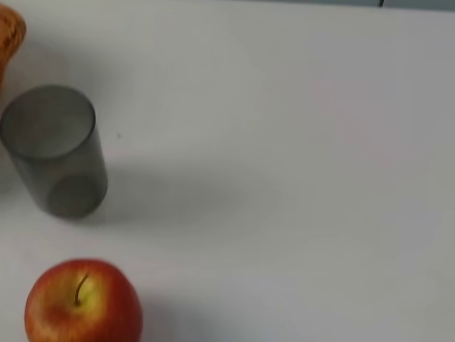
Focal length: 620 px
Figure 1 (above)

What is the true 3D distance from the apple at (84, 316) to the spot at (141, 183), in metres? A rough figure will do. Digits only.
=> 0.16
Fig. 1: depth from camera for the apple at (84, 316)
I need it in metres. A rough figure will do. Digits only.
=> 0.40
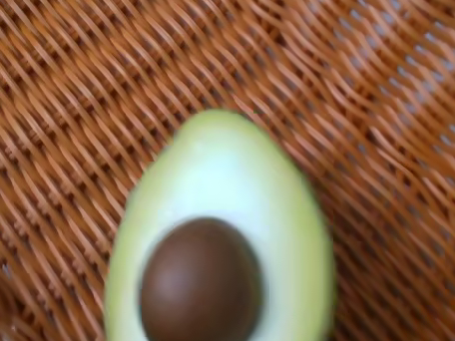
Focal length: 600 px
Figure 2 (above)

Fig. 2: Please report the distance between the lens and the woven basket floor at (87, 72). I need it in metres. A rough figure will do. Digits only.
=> 0.22
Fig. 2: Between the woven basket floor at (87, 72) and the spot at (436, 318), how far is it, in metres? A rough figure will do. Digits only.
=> 0.15
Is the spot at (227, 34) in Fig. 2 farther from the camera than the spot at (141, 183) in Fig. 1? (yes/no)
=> no
